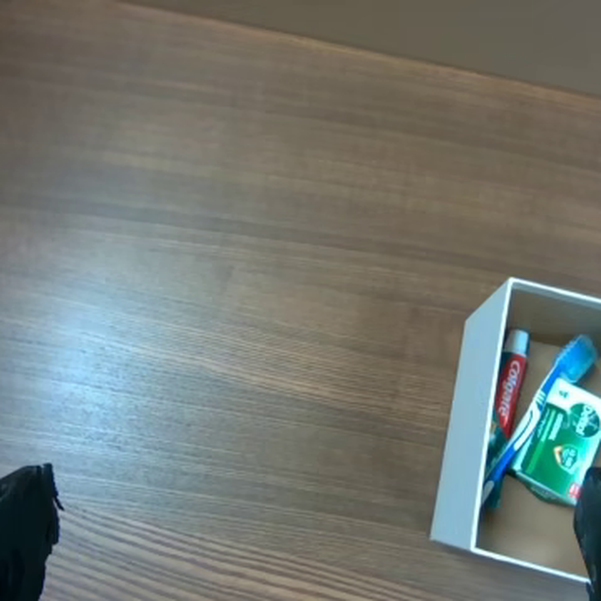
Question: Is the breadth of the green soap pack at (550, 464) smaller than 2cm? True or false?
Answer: False.

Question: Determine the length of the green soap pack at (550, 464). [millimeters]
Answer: 91mm.

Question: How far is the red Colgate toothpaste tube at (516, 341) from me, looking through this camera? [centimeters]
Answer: 45.8cm.

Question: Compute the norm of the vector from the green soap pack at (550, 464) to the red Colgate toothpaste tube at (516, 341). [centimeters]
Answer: 10.2cm.

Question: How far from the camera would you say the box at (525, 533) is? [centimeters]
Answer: 42.3cm.

